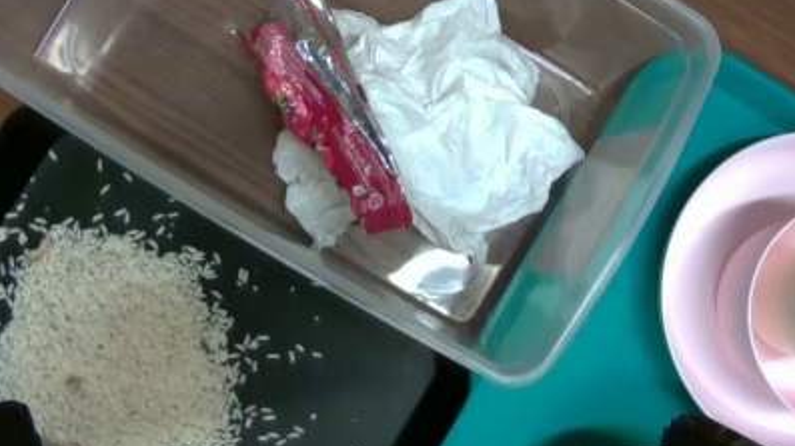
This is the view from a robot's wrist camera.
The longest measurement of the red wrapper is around 12.3 cm.
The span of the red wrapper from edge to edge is 3.9 cm.
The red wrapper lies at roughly 32.2 cm from the camera.
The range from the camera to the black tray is 36.4 cm.
